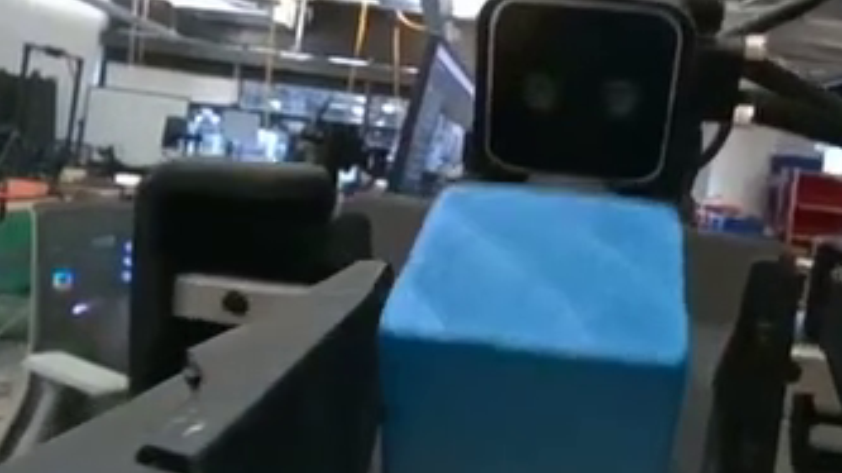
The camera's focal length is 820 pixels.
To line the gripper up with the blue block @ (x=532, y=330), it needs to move 11 millimeters left.
